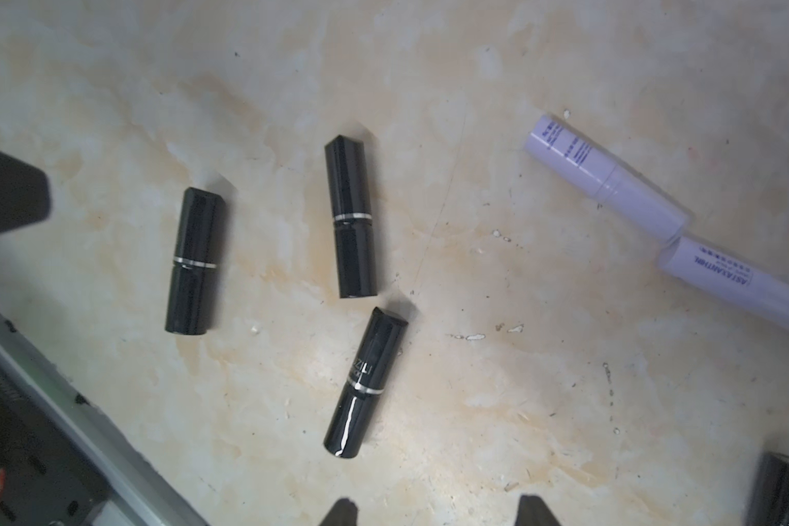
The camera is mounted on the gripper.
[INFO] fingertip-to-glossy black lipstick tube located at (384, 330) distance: 9.3 cm
